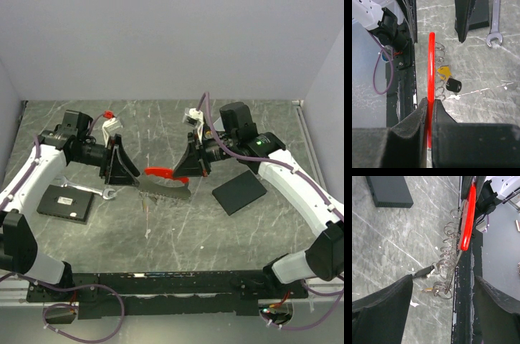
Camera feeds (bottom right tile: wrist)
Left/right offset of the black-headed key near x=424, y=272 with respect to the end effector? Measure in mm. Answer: left 62 mm
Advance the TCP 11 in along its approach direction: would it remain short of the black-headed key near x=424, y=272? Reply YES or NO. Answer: NO
